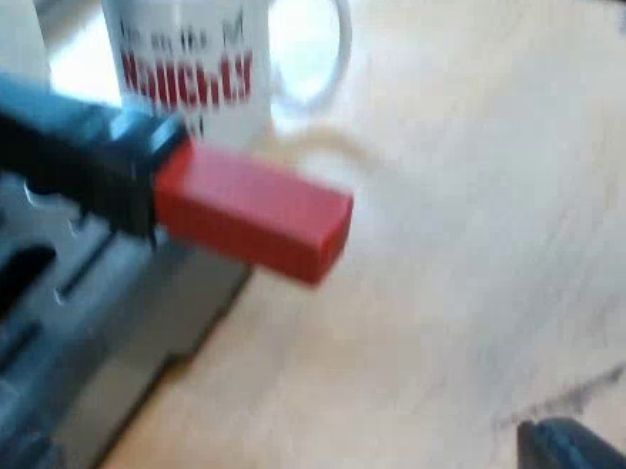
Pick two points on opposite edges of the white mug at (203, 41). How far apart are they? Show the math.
Physical span: about 12.1 cm
Endpoints: (111, 41), (350, 41)
Apparent span = 350 - 111 = 239 px
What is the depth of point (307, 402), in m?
0.354
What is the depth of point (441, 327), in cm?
37.9
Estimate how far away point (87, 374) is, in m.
0.301
